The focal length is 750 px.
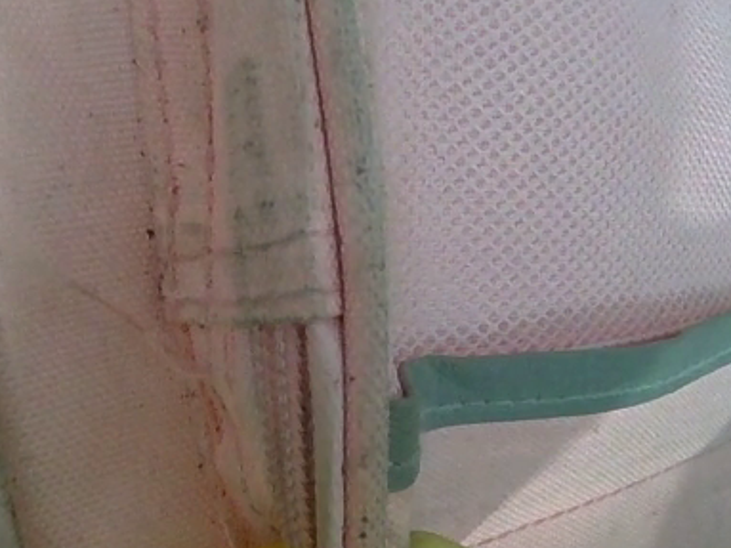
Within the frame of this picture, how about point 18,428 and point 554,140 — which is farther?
point 554,140

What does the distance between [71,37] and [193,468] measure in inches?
2.03

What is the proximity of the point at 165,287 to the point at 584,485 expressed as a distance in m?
0.074

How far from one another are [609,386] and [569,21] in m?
0.055

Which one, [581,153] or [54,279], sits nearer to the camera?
[54,279]

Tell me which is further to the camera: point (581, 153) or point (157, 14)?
point (581, 153)

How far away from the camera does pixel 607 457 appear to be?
0.401 ft

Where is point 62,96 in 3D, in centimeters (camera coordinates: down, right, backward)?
(-1.9, -3.3, -8.2)

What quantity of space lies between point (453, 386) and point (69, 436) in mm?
46

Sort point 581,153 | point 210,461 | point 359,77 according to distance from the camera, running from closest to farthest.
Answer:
point 359,77, point 210,461, point 581,153

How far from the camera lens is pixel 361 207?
71mm

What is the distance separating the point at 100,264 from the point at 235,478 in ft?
0.096

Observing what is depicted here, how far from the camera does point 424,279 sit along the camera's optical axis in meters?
0.094

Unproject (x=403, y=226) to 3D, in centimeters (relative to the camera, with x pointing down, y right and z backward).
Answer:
(-0.6, 0.5, -9.2)

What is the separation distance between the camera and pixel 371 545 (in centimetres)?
7.3

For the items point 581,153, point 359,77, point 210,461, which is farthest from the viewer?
point 581,153

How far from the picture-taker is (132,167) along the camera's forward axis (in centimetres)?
8.6

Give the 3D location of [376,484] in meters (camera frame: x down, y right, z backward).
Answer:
(0.021, 0.001, -0.073)

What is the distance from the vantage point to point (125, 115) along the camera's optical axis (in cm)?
8.6

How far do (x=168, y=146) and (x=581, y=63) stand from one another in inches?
2.51

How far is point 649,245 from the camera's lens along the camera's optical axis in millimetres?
129

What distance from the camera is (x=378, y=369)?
7.2cm

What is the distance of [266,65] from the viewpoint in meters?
0.072
